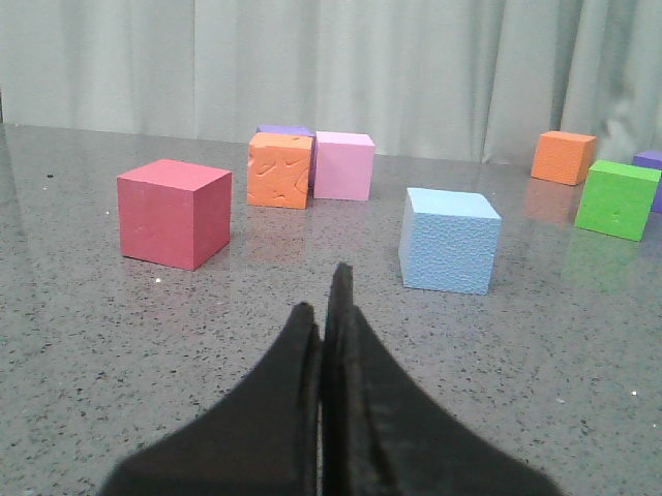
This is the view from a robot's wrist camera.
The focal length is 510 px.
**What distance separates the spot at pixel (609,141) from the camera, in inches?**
30.8 inches

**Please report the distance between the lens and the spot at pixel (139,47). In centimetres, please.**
73.8 centimetres

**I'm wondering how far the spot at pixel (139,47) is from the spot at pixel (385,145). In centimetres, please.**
38.7 centimetres

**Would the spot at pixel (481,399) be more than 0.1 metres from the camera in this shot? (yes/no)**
yes

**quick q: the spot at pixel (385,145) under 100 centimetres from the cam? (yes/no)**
yes

